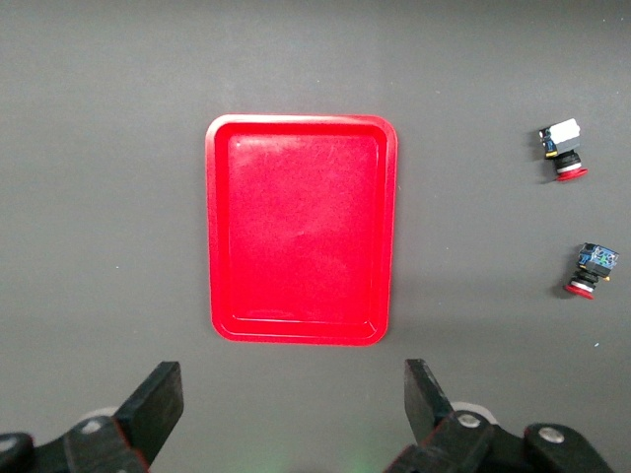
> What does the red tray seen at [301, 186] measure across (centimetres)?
26.4 centimetres
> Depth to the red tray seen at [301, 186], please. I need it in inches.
22.1 inches
